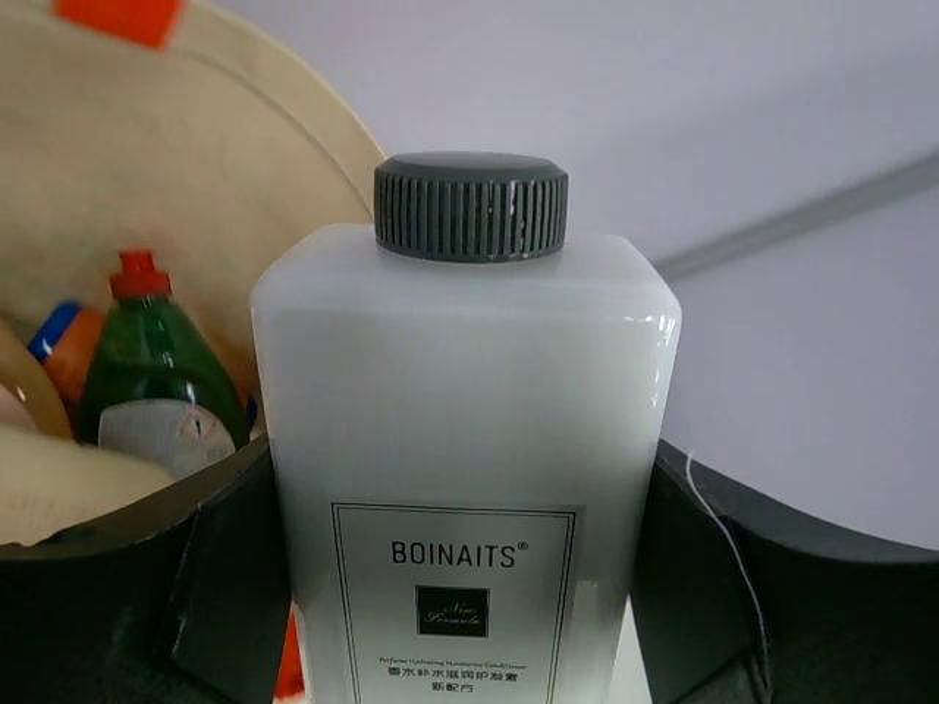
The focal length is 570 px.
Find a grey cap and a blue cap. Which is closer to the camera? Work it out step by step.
Grey cap: pixel (470, 206), depth ≈ 9.8 cm
Blue cap: pixel (55, 324), depth ≈ 33.7 cm
Compare the depths: 9.8 < 33.7
Closer: grey cap
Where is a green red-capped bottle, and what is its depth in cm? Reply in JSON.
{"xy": [148, 368], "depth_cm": 31.9}
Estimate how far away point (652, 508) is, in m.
0.11
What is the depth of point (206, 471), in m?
0.10
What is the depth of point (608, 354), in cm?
9.6
